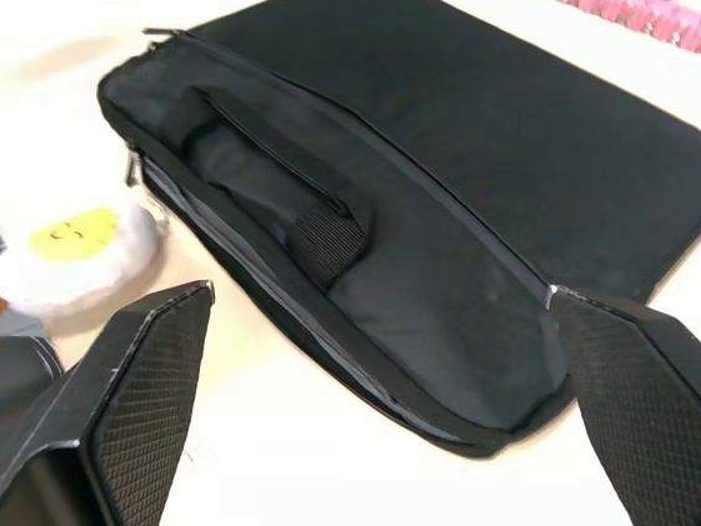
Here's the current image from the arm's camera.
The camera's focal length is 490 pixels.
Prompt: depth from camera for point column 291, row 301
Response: Close to 0.237 m.

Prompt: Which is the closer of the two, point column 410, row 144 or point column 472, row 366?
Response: The nearer one is point column 472, row 366.

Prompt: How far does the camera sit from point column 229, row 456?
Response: That's 0.216 m.

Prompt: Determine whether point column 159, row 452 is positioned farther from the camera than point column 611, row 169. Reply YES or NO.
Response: NO.

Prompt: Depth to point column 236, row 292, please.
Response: I'd say 0.268 m.

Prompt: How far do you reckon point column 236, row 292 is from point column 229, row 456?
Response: Estimated: 0.087 m.

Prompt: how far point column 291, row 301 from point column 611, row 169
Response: That's roughly 0.199 m.

